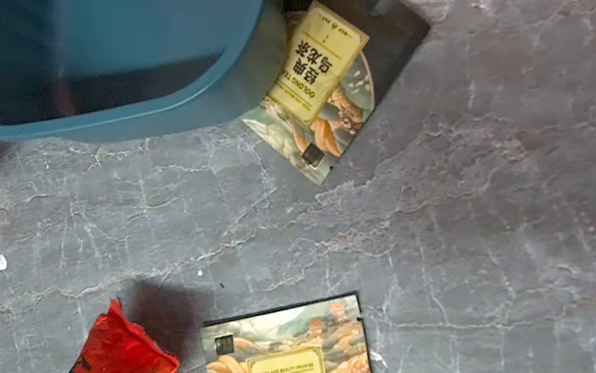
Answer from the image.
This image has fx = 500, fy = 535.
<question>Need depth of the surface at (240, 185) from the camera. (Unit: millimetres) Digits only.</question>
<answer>257</answer>
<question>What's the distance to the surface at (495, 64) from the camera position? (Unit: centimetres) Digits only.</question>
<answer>22.8</answer>
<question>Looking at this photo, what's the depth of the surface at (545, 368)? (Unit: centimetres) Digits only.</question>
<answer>20.6</answer>
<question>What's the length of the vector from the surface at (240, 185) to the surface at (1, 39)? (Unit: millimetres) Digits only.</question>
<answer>144</answer>
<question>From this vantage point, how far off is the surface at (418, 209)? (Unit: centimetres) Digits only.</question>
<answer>23.0</answer>
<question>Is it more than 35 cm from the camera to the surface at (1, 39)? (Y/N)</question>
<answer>N</answer>
